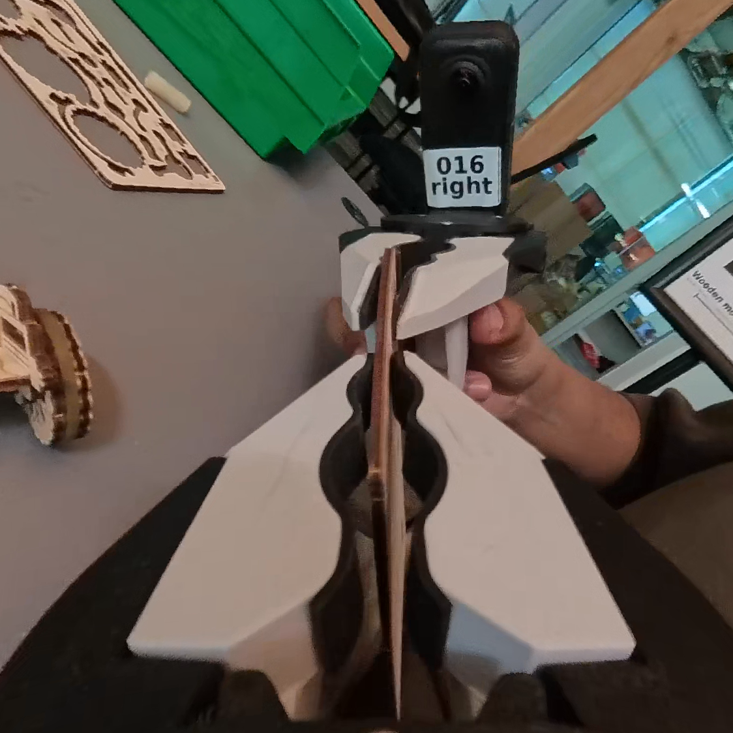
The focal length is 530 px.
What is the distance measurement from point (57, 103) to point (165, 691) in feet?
0.86

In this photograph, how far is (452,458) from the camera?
0.307 ft

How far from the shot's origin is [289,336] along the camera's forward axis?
27.7cm

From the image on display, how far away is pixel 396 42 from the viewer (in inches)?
56.11

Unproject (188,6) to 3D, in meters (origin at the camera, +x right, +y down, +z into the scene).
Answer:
(-0.110, -0.224, 0.358)

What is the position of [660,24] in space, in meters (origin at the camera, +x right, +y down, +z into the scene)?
(1.256, -1.428, 2.283)

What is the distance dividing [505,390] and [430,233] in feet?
0.34

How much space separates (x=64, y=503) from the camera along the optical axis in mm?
141

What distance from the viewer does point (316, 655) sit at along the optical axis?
6.8 cm

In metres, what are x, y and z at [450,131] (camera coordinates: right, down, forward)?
(0.042, -0.113, 0.264)

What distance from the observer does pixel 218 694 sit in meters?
0.06

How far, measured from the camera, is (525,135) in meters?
2.56

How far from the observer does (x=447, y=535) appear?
0.08m

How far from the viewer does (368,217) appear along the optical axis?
51.5 centimetres
